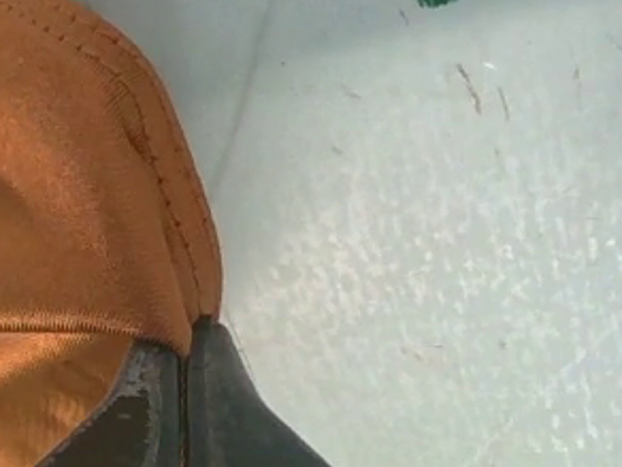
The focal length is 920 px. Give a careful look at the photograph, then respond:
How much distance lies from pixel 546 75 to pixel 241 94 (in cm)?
5.7

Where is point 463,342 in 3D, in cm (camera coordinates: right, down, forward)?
(3.2, 2.3, 20.1)

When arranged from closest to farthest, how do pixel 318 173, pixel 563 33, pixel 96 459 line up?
pixel 96 459
pixel 563 33
pixel 318 173

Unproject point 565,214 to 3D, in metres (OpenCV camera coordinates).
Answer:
(0.047, -0.004, 0.181)

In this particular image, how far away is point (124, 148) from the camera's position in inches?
7.80

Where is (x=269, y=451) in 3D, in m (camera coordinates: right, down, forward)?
(-0.004, 0.022, 0.092)

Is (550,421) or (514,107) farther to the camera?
(550,421)

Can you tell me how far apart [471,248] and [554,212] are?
0.018m

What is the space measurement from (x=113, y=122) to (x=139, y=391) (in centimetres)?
10.0

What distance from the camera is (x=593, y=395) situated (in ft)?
0.656

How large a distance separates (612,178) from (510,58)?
0.029 meters

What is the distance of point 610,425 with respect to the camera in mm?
203

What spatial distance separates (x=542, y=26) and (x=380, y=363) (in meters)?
0.083

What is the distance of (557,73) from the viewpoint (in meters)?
0.168

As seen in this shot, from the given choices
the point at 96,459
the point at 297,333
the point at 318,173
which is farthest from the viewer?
the point at 297,333

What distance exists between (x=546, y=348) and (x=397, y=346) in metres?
0.031

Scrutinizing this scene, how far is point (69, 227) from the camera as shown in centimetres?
20.9

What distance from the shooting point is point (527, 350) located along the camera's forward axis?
0.198 metres

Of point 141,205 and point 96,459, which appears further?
point 141,205

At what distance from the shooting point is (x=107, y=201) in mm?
204

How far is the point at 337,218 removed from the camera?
0.634 ft

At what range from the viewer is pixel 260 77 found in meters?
0.182

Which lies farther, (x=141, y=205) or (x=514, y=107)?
(x=141, y=205)
